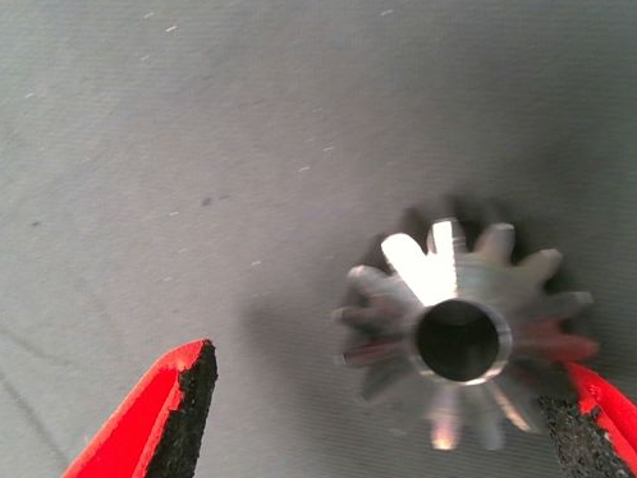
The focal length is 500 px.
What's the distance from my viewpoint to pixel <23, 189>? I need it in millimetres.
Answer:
123 millimeters.
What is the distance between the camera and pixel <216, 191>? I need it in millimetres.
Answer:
111 millimeters.
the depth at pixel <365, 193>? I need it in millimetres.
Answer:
102 millimeters.
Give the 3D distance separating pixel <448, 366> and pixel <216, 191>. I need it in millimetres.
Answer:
61 millimeters.
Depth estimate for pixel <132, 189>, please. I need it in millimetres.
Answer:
116 millimeters.
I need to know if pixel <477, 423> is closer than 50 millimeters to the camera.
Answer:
No.
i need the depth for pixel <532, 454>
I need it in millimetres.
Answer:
107 millimeters.
